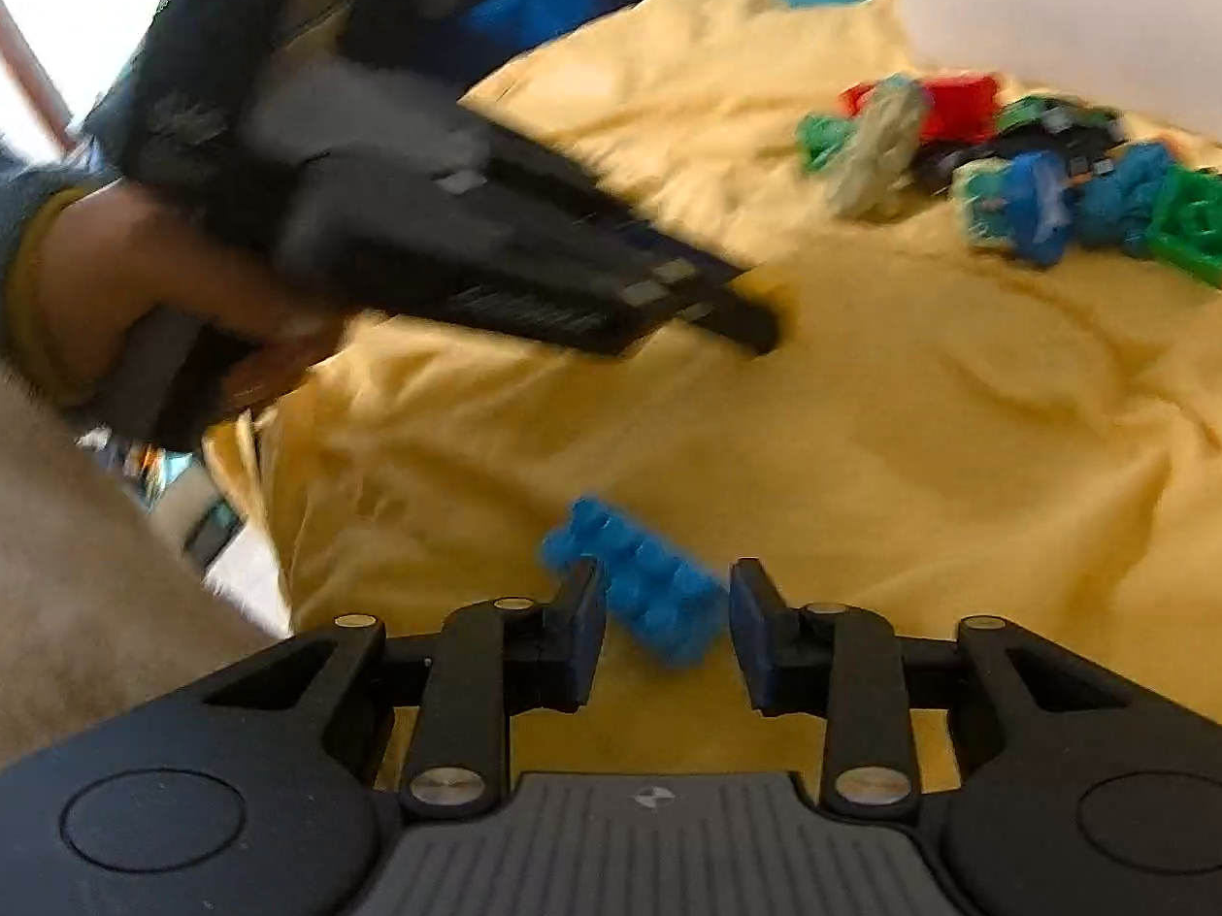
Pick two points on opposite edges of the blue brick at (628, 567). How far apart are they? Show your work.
Actual size: about 4.7 cm
Opposite edges: (568, 516), (714, 640)
Size in pixels = sqrt((714 - 568)^2 + (640 - 516)^2) = 192 px
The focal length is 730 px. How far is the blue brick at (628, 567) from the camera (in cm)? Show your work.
Depth = focal length * actual size / size in pixels = 730 * 4.7 / 192 = 17.9 cm
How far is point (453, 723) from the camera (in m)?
0.066
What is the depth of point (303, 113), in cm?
15.9
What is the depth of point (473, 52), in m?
0.750
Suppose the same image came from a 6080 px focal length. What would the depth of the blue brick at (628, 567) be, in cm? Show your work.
Depth = focal length * actual size / size in pixels = 6080 * 4.7 / 192 = 148.8 cm
